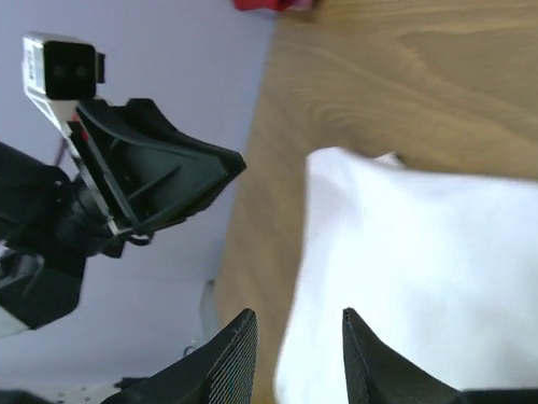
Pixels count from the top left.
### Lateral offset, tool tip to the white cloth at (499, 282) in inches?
right 3.3 inches

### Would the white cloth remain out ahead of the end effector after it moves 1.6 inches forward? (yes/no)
no

